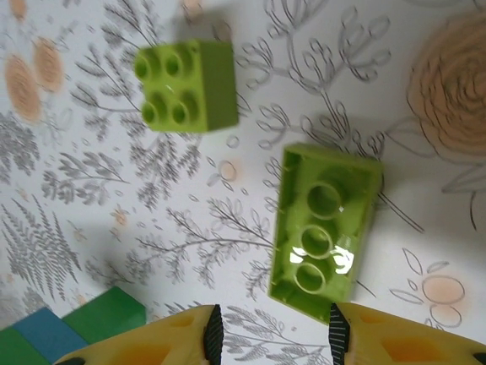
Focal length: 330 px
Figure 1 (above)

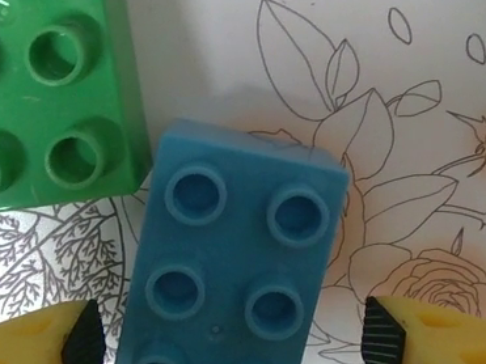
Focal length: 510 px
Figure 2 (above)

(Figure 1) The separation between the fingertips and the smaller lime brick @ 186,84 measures 84 millimeters.
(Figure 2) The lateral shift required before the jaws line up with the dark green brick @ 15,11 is 34 millimeters to the left.
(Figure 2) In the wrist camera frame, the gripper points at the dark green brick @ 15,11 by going up.
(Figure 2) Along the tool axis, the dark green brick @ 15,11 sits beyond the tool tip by 9 millimeters.
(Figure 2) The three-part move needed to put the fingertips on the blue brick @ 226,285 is 1 millimeter to the left, 11 millimeters up and 3 millimeters back.
